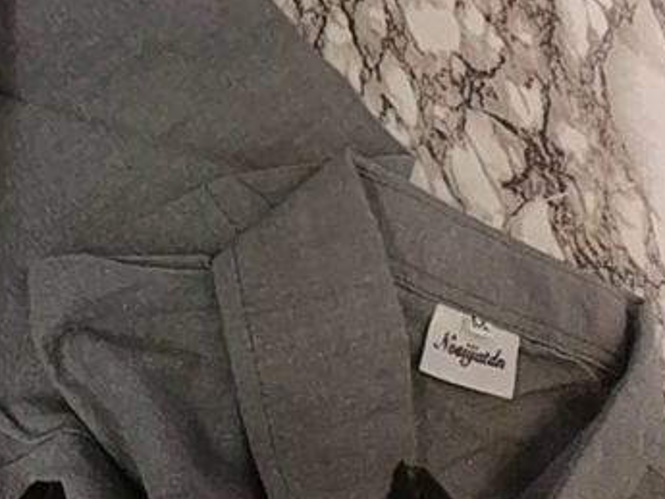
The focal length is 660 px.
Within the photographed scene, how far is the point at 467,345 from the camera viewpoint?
8.12 inches

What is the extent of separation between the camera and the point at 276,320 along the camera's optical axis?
0.553 ft

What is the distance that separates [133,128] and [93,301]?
5.7 centimetres

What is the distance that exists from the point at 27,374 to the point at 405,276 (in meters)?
0.113

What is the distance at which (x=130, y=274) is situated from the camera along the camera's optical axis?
168 millimetres

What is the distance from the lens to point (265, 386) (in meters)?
0.165

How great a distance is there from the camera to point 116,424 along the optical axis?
0.156m

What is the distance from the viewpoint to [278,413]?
166 millimetres

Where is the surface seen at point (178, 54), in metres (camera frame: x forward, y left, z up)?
(0.198, 0.048, 0.061)

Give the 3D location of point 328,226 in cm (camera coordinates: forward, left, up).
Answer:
(17.6, 0.1, 0.6)

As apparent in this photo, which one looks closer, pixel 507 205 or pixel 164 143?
pixel 164 143

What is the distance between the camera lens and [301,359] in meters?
0.169

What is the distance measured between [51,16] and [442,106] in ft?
0.443

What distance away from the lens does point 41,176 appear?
18.0 cm

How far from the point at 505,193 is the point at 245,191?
0.306 feet

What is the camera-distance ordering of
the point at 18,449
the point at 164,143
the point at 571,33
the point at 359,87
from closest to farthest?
the point at 18,449 → the point at 164,143 → the point at 359,87 → the point at 571,33

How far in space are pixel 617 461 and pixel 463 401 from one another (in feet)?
0.192

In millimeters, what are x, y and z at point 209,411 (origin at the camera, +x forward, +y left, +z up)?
(165, 30, -42)

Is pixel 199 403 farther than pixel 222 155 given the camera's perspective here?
No

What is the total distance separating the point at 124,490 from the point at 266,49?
14.1 centimetres

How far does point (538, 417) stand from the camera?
0.686 ft

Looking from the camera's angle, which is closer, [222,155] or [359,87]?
[222,155]

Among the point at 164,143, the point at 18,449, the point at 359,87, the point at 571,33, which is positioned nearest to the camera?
the point at 18,449
